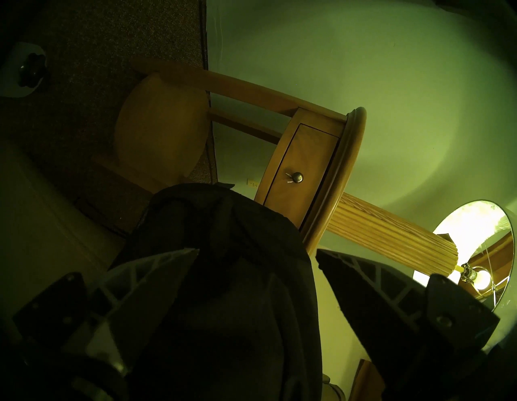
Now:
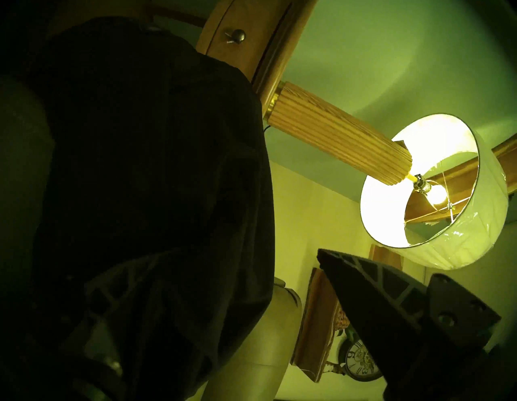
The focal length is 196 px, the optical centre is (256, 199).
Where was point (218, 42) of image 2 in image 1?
[280, 179]
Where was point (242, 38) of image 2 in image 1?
[300, 179]
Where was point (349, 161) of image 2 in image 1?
[397, 260]
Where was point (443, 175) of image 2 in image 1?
[487, 251]
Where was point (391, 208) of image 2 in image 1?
hidden
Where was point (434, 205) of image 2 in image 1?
[479, 291]
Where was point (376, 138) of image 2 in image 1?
[421, 236]
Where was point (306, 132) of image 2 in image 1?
[353, 234]
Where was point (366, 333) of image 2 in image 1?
on the gripper
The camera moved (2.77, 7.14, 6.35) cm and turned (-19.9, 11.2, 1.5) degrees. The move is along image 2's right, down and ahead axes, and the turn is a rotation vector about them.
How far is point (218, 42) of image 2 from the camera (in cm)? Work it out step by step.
Match in image 1: (280, 179)
Lens distortion: too large to triangulate
Depth ≈ 25.0 cm
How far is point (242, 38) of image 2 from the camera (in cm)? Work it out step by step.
Match in image 1: (300, 179)
Lens distortion: too large to triangulate
Depth ≈ 23.7 cm
